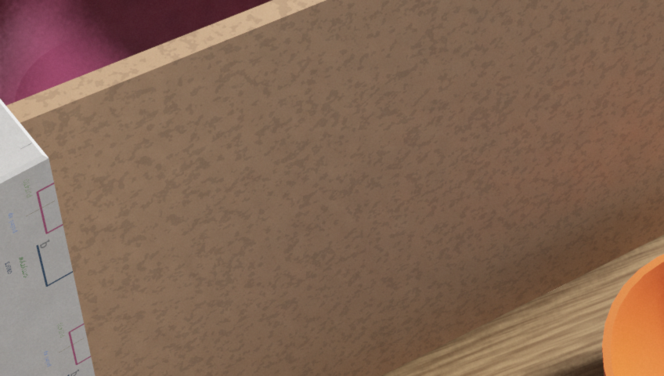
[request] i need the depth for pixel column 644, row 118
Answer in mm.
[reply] 563 mm
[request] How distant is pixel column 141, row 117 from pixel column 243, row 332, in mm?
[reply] 130 mm
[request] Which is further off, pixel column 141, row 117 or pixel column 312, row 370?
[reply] pixel column 312, row 370
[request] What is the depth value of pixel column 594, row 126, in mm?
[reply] 548 mm
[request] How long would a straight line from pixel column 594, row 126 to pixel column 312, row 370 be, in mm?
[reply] 139 mm
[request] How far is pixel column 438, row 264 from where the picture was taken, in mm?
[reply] 560 mm
